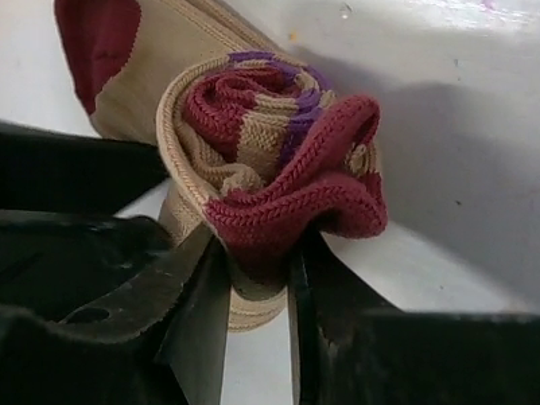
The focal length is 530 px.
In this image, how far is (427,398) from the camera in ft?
0.103

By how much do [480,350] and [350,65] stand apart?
113 millimetres

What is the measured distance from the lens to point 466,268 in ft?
0.453

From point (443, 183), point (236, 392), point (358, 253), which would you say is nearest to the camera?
point (236, 392)

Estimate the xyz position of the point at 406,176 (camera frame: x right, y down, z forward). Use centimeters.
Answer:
(3.6, -0.7, 13.9)

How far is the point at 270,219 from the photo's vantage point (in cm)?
11.1

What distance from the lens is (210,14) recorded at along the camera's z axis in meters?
0.161

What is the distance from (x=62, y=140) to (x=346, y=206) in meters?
0.127

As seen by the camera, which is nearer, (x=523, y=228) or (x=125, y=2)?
(x=523, y=228)

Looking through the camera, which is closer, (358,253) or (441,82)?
(441,82)

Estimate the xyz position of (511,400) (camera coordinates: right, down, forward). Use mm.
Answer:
(14, 11, 31)

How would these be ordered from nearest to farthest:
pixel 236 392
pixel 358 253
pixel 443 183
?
pixel 236 392 < pixel 443 183 < pixel 358 253

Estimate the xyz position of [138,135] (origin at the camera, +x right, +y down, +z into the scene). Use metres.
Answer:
(-0.050, -0.026, 0.202)

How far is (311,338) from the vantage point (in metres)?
0.034

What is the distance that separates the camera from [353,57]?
0.134 meters

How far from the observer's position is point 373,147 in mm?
129

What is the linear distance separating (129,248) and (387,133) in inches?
3.12

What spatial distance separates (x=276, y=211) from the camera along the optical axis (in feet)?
0.359

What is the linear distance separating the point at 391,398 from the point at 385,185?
118 millimetres

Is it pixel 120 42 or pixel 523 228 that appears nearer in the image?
pixel 523 228

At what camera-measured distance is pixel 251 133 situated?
12.6cm

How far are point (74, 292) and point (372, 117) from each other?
0.099 meters
